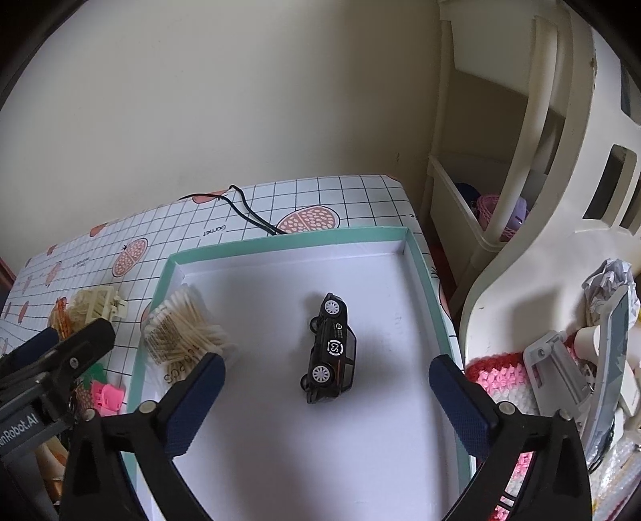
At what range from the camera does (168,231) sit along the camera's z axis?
278 mm

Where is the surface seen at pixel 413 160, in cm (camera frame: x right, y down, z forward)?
(14.0, -19.4, 34.1)

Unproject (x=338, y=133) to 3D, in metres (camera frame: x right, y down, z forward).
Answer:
(0.019, -0.216, 0.311)

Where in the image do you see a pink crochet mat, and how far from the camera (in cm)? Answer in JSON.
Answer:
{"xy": [505, 381], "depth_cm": 15.0}

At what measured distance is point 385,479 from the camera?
0.381 ft

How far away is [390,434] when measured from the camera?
0.440 ft

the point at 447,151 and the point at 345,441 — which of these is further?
the point at 447,151

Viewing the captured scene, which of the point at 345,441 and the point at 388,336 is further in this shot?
the point at 388,336

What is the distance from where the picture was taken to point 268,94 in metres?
0.258

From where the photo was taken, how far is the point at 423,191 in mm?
385

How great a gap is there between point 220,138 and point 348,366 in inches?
14.17

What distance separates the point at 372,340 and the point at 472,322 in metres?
0.082

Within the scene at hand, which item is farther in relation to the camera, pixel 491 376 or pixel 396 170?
pixel 396 170

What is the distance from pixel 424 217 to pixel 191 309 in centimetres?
39.5

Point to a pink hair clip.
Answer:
(106,395)

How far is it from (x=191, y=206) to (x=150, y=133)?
0.167 m

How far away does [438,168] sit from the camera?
0.294 m

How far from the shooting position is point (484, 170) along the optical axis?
316 millimetres

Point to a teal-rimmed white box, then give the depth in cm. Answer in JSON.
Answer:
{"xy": [289, 241], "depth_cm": 20.5}

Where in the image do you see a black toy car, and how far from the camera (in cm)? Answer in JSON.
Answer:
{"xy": [331, 349], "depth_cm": 14.1}

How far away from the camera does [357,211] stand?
0.870ft
